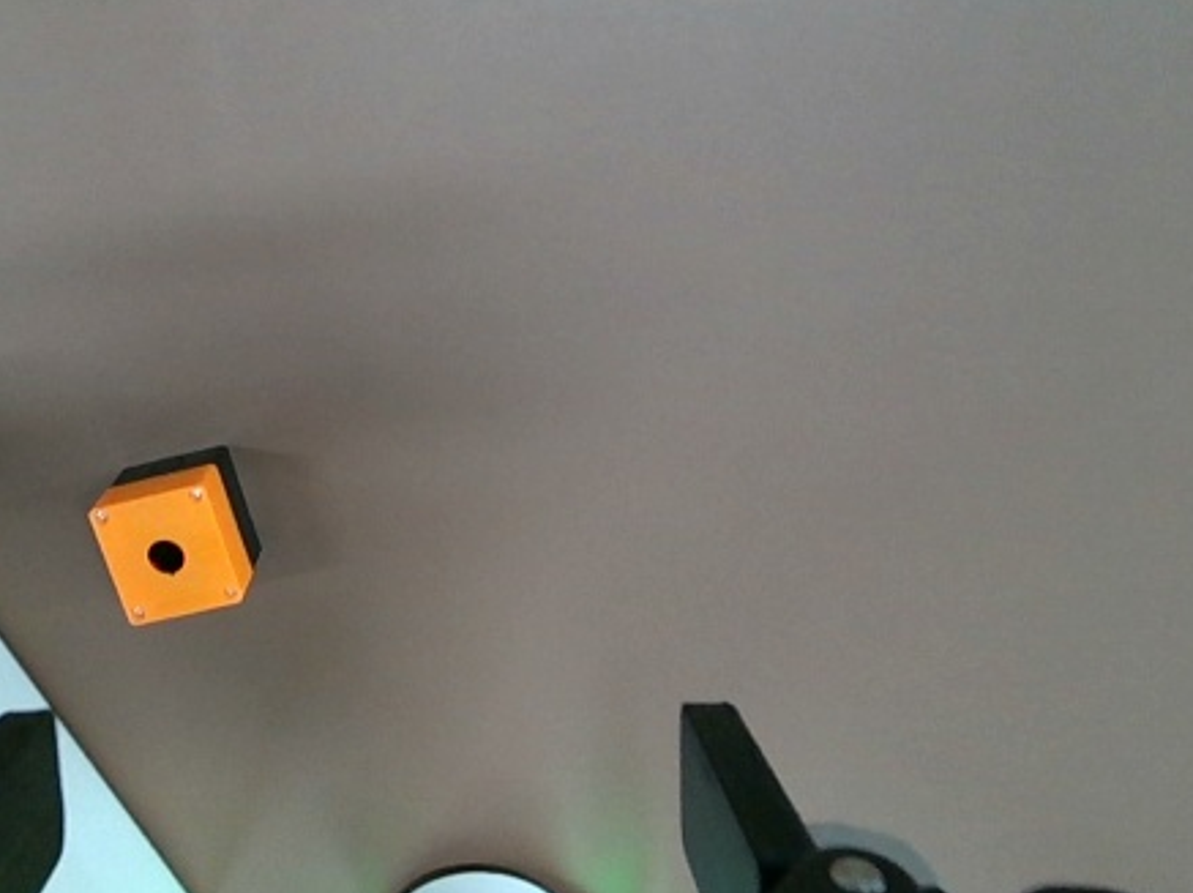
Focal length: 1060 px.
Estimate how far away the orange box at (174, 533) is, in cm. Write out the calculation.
True size ≈ 9.5 cm
Opposite edges: (156, 461), (194, 612)
Size in the image = √((194 − 156)² + (612 − 461)²) = 156 px
Distance from the camera = focal length × true size ÷ size in the image = 1060 × 9.5 ÷ 156 = 64.6 cm
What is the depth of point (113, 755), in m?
0.726
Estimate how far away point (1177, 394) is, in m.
0.632
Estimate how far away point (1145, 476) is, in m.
0.647
